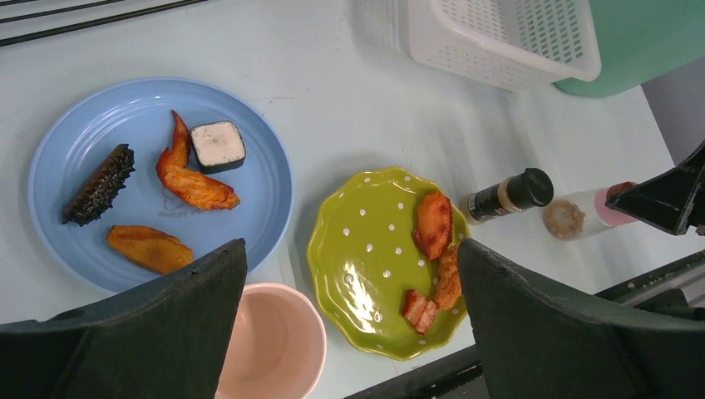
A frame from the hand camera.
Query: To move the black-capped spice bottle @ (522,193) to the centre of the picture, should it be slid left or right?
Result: left
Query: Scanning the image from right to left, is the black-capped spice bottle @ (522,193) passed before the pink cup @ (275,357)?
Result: yes
